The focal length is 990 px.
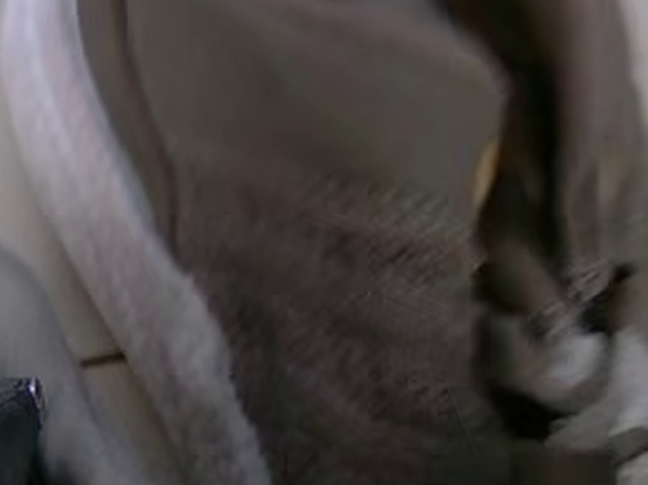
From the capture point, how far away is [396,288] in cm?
12.6

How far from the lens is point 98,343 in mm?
168

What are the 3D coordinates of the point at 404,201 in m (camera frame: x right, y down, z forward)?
(0.010, -0.005, 0.123)

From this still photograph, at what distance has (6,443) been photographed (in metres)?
0.089

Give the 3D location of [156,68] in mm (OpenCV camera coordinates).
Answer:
(-24, -24, 139)

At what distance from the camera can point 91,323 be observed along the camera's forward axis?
0.557 ft

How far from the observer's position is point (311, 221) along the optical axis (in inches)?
5.11

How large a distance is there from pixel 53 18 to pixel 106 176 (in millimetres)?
31

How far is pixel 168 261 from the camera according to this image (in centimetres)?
14.8

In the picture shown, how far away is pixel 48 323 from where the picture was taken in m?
0.124

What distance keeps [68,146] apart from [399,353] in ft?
0.227

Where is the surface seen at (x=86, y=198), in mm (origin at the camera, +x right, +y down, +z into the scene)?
(-39, -7, 159)

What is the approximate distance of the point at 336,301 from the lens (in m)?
0.130

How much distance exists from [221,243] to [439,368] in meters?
0.037

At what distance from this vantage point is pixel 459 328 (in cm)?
12.5
